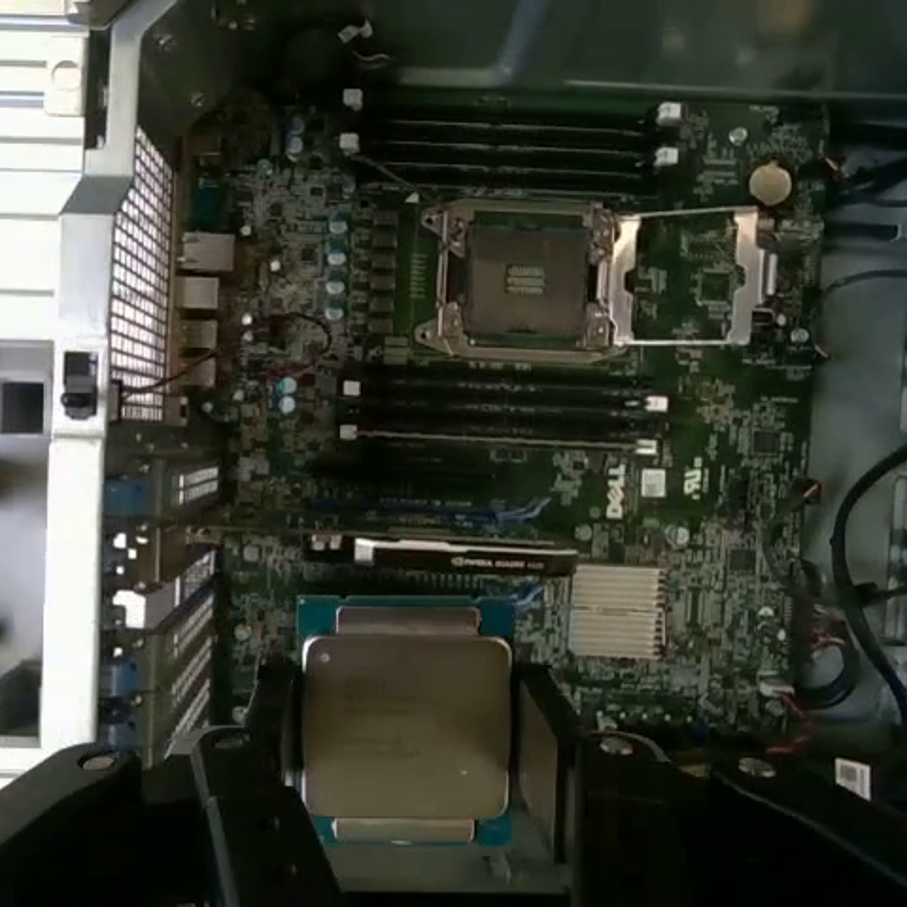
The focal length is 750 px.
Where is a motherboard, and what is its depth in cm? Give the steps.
Position in the image: (520, 354)
Opposite edges: (191, 407), (807, 420)
Span in the image = √((807 − 191)² + (420 − 407)²) = 616 px
Real span ≈ 29.9 cm
Depth = focal length × real span / span in the image = 750 × 29.9 / 616 = 36.4 cm
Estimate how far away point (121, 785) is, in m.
0.100
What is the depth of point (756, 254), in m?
0.327
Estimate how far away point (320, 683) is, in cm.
15.5
